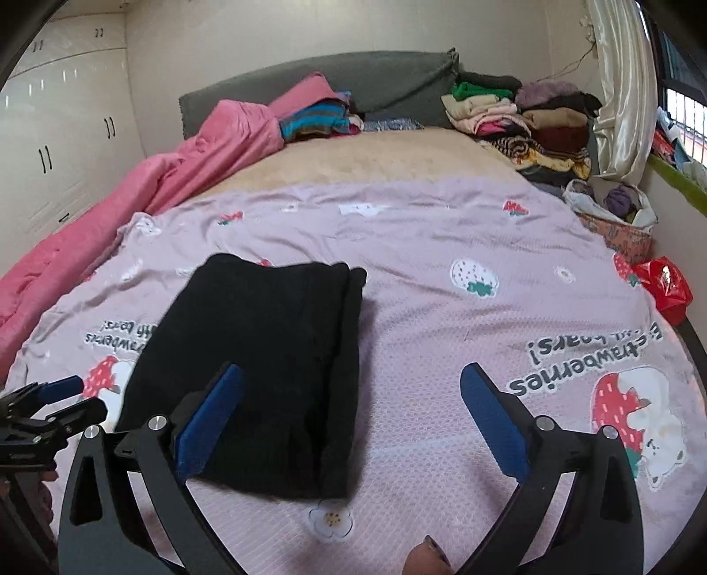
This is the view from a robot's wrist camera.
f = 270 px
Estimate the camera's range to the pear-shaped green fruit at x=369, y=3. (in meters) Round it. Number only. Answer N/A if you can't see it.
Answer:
N/A
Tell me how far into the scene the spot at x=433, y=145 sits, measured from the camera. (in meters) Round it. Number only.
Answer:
1.01
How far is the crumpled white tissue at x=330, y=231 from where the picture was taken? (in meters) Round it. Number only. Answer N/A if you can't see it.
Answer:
N/A
